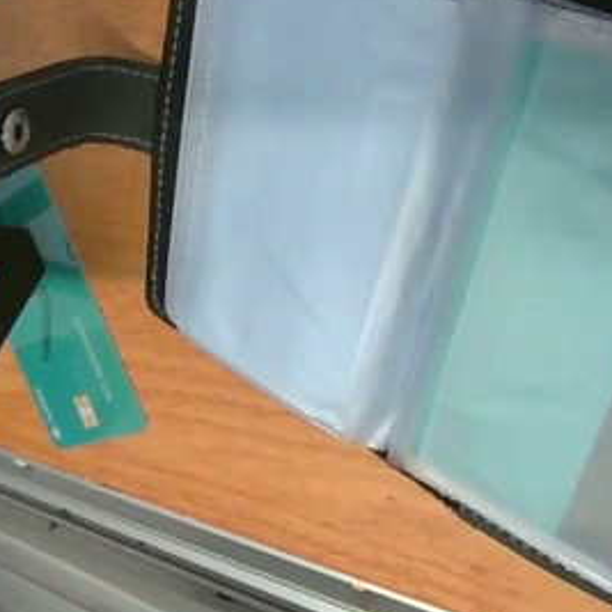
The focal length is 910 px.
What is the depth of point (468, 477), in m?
0.18
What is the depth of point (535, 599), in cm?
19.4
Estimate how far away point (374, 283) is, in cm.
18.0
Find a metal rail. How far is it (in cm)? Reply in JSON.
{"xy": [255, 597], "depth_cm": 29.0}
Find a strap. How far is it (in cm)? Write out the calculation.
Location: (60, 97)
Opposite edges: (61, 63), (76, 144)
Apparent span = √((76 - 61)² + (144 - 63)²) = 82 px
Physical span ≈ 1.9 cm
Distance = focal length · physical span / apparent span = 910 · 1.9 / 82 = 21.1 cm
